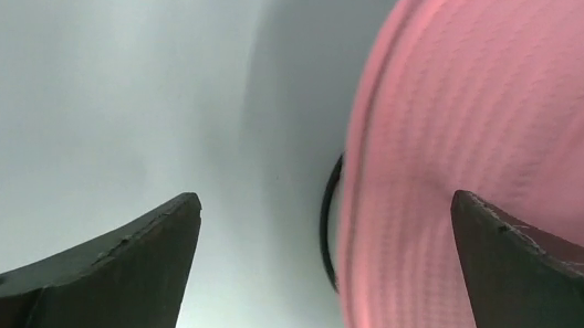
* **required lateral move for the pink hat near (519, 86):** right
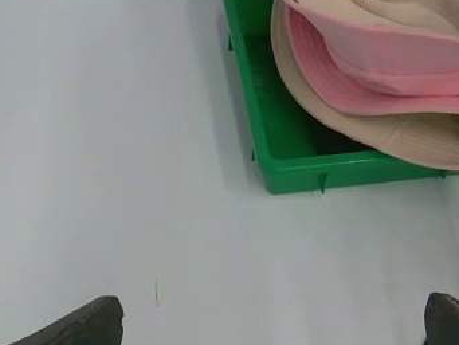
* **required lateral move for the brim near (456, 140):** right
